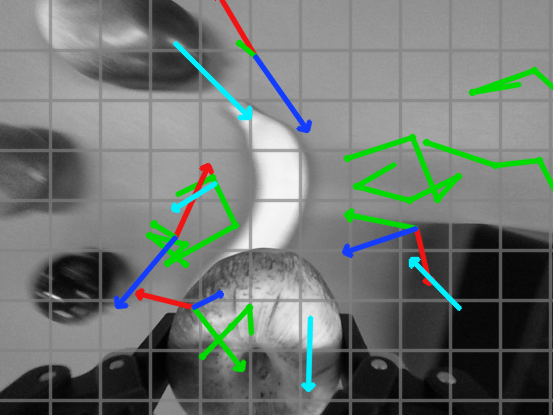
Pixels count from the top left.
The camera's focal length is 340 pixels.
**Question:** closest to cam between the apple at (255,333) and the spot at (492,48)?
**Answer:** Looking at the apple at (255,333) and the spot at (492,48), what sits nearer the lens is the apple at (255,333).

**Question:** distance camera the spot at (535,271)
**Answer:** The camera sees the spot at (535,271) at a depth of 23.1 cm.

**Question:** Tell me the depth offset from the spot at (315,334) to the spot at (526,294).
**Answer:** The range offset of the spot at (526,294) beyond the spot at (315,334) is 11.5 cm.

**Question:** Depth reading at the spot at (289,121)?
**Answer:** From where the picture was taken, the spot at (289,121) is about 29.4 cm away.

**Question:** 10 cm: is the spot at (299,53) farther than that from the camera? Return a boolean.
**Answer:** True

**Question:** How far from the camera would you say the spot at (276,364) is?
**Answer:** Judging by eye, the spot at (276,364) is 12.2 cm from the camera.

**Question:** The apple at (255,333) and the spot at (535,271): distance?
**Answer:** The spot at (535,271) lies at a distance from the apple at (255,333) of about 21.8 cm.

